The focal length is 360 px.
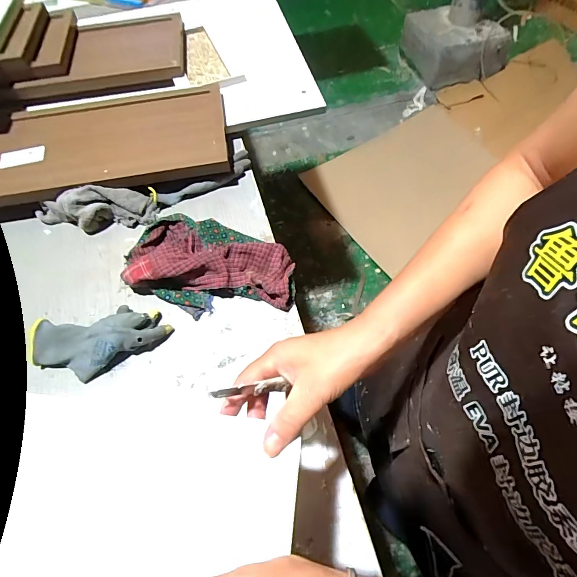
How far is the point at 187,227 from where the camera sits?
0.590m

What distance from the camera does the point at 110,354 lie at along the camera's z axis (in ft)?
1.614

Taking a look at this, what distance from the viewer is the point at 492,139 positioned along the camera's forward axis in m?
1.691

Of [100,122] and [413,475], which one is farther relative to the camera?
[100,122]

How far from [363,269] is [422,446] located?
110.4 cm

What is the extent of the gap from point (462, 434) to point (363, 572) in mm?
228

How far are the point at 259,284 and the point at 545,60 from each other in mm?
2185

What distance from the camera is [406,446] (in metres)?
0.386

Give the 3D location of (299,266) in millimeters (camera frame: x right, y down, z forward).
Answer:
(42, -89, 1423)

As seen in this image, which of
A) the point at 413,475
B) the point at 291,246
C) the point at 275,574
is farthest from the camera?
the point at 291,246

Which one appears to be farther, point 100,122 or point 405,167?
point 405,167

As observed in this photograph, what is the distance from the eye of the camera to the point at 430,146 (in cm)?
176.2

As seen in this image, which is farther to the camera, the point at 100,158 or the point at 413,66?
the point at 413,66

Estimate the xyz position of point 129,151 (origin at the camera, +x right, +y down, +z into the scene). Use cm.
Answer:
(-28.5, -24.5, 64.1)

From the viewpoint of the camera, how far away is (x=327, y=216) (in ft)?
5.100

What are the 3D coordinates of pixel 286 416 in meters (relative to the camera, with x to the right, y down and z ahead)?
(-0.002, 0.097, 0.271)

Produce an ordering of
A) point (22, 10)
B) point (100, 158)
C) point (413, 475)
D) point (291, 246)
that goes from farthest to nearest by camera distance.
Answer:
point (291, 246)
point (22, 10)
point (100, 158)
point (413, 475)

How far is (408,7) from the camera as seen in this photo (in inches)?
82.57

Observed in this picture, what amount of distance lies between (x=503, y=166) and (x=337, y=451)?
361 mm

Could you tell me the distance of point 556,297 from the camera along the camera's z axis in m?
0.192

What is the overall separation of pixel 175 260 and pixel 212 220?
0.372 ft

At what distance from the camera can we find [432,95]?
5.726 ft

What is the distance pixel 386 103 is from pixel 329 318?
1.145 meters
